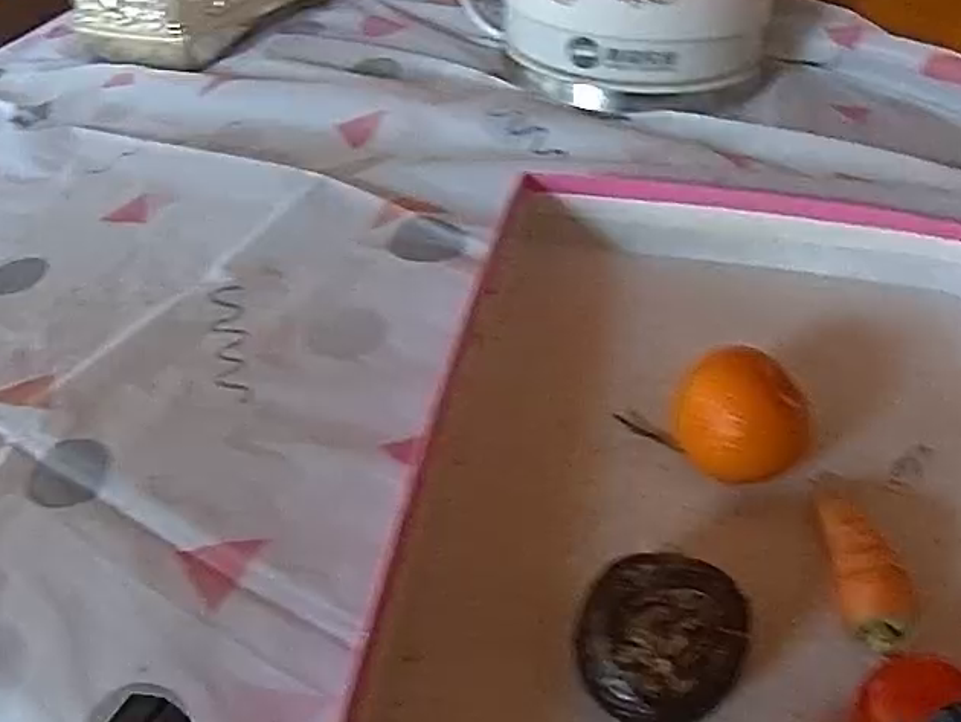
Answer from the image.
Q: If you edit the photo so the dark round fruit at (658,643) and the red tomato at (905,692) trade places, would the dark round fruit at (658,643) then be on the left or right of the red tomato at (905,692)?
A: Right
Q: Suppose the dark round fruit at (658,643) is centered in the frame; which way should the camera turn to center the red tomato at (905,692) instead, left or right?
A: Right
